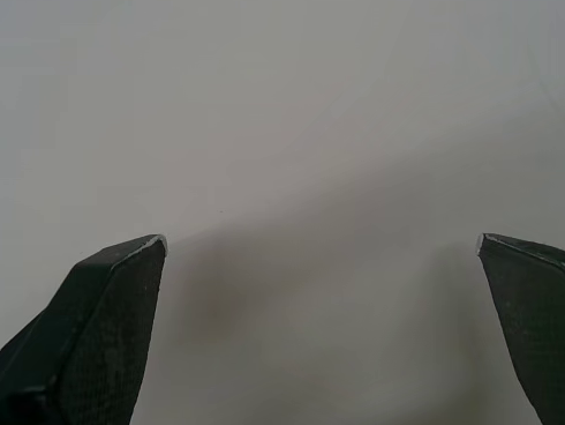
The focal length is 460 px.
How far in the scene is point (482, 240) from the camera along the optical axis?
0.098 m

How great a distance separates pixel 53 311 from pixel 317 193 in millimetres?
77

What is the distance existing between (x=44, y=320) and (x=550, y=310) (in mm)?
78

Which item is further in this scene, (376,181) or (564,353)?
(376,181)

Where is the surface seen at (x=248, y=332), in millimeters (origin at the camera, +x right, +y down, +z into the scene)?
(-8, 29, 112)

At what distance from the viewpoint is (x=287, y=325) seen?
4.45 inches

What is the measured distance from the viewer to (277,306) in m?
0.115

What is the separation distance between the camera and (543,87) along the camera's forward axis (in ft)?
0.444

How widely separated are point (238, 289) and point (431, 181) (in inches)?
2.36

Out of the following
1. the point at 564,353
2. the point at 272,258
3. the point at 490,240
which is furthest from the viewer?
the point at 272,258

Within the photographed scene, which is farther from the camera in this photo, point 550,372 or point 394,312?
point 394,312

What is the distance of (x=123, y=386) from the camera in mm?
74

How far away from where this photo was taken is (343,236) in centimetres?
12.1

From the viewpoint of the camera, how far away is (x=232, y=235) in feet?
0.402

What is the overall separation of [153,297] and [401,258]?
0.205 feet

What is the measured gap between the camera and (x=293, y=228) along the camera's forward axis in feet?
0.402

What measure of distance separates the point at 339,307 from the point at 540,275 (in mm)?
49

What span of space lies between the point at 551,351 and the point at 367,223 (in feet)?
0.183

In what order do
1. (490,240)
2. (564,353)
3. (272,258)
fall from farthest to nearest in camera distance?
(272,258), (490,240), (564,353)

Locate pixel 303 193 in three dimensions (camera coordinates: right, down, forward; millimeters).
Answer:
(6, -5, 126)

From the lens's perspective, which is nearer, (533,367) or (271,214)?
(533,367)

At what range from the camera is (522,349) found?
8.3 centimetres

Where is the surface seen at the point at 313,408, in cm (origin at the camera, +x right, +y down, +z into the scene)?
(0.7, 4.4, 10.3)
